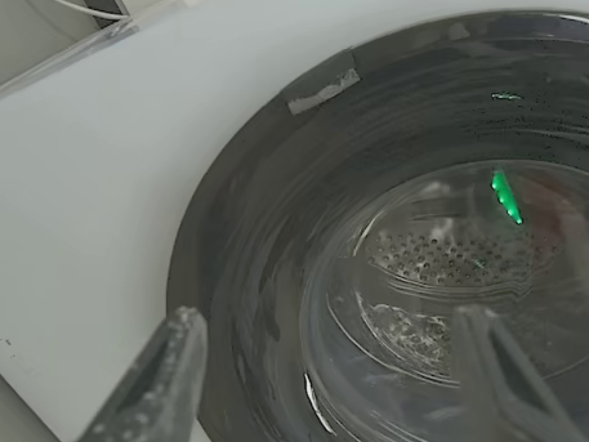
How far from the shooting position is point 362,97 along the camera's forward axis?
15.41 inches

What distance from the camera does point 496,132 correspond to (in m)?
0.394

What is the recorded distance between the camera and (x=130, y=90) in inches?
18.32

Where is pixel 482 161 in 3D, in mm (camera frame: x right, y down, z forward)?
(123, -39, 412)

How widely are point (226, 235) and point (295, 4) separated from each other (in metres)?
0.159

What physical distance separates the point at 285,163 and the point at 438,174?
105mm

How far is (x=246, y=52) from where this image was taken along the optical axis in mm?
430

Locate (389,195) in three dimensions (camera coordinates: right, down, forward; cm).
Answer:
(6.8, -1.9, 44.8)

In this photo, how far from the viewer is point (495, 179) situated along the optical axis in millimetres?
445

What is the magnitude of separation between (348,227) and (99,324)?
0.260 m

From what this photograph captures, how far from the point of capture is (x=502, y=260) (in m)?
0.486

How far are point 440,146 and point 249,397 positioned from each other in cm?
26.1

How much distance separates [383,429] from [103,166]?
0.327 m

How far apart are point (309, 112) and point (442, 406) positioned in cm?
31.0

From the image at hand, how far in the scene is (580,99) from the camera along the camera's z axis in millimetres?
369

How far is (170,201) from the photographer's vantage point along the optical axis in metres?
0.497

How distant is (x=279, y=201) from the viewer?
437mm

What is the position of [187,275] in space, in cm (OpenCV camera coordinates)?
(-7.9, 4.0, 47.9)
